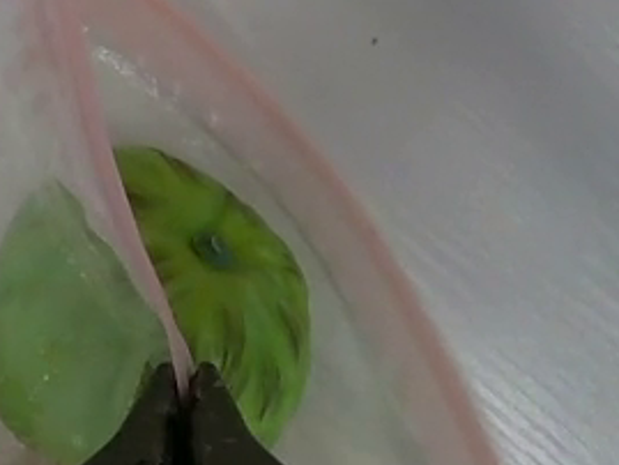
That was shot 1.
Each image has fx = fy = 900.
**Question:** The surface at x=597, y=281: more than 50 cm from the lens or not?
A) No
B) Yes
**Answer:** A) No

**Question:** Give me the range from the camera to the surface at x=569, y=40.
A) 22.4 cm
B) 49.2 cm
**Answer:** A) 22.4 cm

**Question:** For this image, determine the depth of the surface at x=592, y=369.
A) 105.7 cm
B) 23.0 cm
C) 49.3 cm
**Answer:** B) 23.0 cm

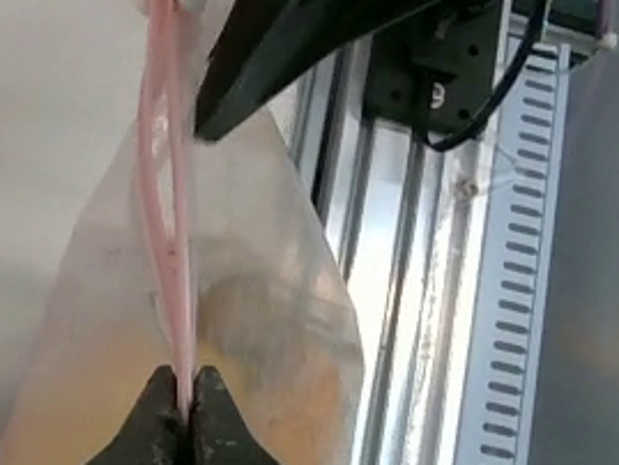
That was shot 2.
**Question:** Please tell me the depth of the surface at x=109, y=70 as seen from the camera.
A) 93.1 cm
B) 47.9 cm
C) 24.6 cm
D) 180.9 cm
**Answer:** B) 47.9 cm

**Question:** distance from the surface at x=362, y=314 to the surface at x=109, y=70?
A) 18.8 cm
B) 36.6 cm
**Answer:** A) 18.8 cm

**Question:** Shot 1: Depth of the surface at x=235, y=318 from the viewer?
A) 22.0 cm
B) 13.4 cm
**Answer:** A) 22.0 cm

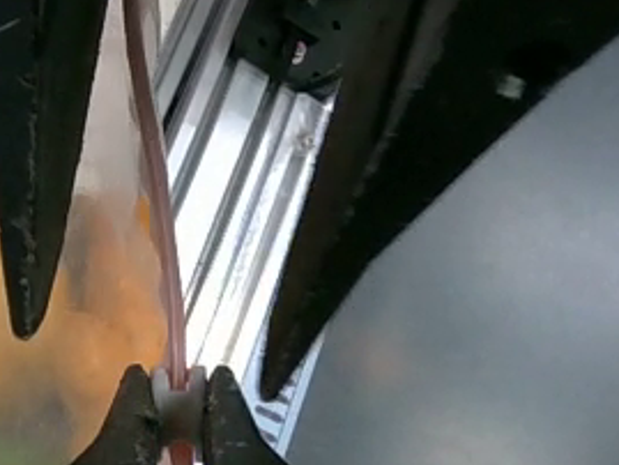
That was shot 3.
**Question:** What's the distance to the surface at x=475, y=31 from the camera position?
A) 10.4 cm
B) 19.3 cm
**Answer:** A) 10.4 cm

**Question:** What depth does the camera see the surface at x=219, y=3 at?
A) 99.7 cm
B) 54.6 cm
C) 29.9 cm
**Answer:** B) 54.6 cm

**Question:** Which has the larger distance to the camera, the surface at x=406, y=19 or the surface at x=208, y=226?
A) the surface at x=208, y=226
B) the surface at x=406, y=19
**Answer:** A) the surface at x=208, y=226

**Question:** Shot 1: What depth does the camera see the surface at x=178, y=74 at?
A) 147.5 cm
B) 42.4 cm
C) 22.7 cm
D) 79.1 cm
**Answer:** C) 22.7 cm

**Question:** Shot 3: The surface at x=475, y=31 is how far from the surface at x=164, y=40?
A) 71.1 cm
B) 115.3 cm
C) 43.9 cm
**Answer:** C) 43.9 cm

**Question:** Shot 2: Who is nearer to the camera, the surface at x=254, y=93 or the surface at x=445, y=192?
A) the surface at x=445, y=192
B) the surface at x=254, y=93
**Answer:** B) the surface at x=254, y=93

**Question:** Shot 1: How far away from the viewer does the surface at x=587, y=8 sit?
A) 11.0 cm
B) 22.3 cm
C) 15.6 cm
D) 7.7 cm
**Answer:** B) 22.3 cm

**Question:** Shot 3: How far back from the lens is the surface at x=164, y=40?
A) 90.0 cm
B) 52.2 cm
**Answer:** B) 52.2 cm

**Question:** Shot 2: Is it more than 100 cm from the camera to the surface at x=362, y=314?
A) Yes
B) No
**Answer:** B) No

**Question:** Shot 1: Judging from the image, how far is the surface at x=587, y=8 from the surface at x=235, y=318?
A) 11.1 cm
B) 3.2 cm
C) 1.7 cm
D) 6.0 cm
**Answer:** A) 11.1 cm

